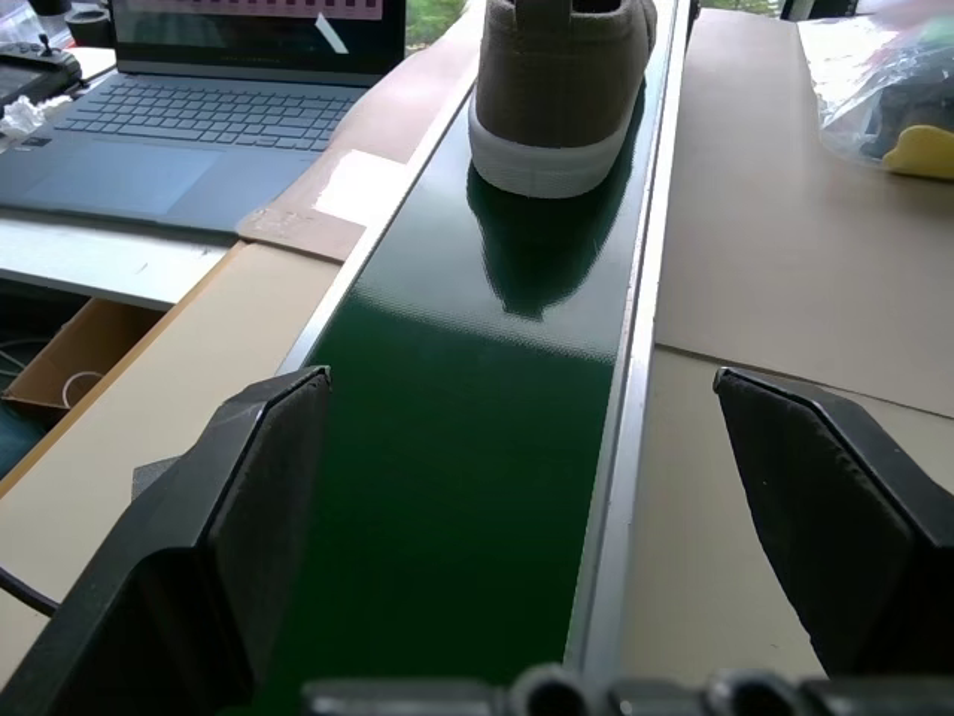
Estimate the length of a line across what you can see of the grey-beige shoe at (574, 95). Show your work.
Real size ≈ 5.7 cm
Edge pixels: (477, 81), (633, 105)
Size in the image = √((633 − 477)² + (105 − 81)²) = 158 px
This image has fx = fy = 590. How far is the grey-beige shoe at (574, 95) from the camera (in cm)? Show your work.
Depth = focal length × real size ÷ size in the image = 590 × 5.7 ÷ 158 = 21.3 cm
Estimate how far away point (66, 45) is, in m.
0.69
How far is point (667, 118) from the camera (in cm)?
24.5
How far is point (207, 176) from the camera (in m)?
0.48
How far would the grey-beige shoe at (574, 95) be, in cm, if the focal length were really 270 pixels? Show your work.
Depth = focal length × real size ÷ size in the image = 270 × 5.7 ÷ 158 = 9.7 cm
